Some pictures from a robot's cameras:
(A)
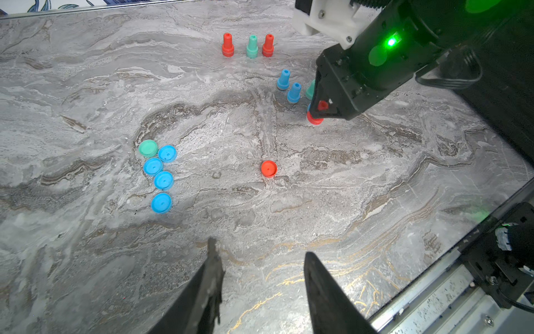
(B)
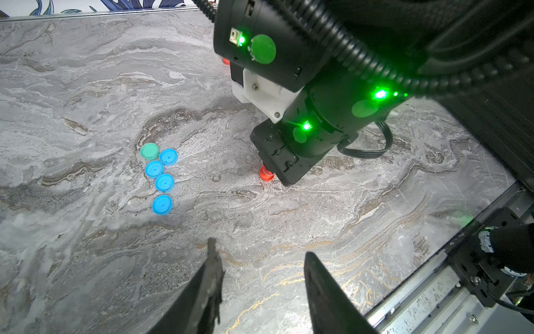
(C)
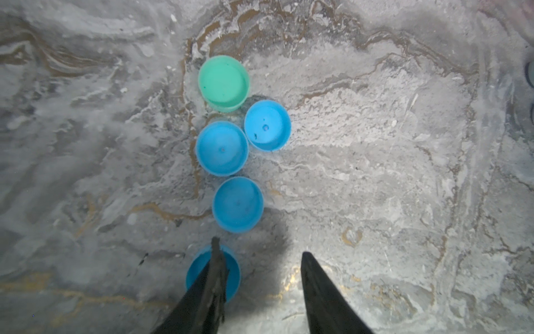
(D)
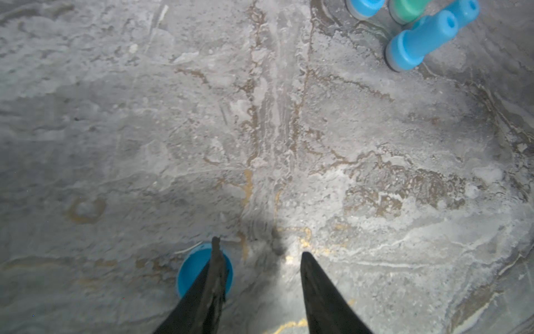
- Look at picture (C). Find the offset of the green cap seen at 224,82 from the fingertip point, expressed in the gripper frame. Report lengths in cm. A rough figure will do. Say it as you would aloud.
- Two centimetres to the left / eight centimetres up / four centimetres forward.
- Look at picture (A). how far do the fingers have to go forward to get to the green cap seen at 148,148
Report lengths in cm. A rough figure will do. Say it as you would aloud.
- Twenty centimetres.
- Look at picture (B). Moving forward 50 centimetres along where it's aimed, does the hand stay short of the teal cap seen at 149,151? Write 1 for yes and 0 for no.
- 0
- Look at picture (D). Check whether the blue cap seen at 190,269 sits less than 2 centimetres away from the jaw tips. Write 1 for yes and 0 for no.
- 0
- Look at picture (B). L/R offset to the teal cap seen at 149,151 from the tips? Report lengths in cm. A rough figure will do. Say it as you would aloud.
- Eighteen centimetres to the left.
